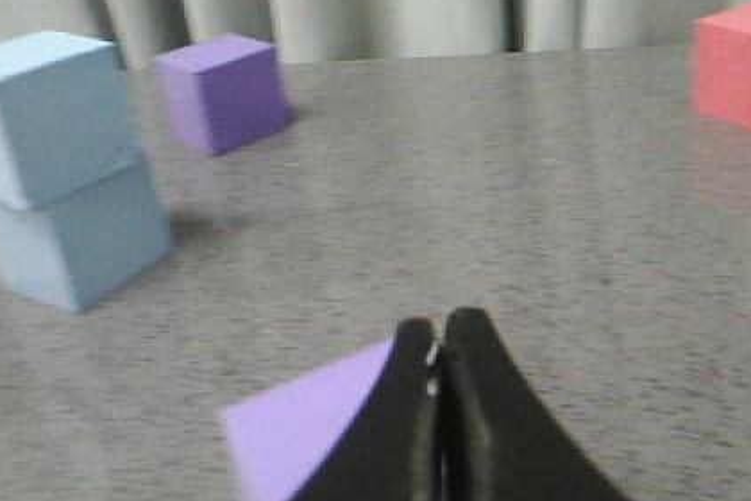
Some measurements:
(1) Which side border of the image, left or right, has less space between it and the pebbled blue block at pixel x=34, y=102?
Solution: left
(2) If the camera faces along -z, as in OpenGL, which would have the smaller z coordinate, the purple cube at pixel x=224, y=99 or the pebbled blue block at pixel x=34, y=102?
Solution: the purple cube
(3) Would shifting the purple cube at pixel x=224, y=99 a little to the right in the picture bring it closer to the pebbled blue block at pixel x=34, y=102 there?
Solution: no
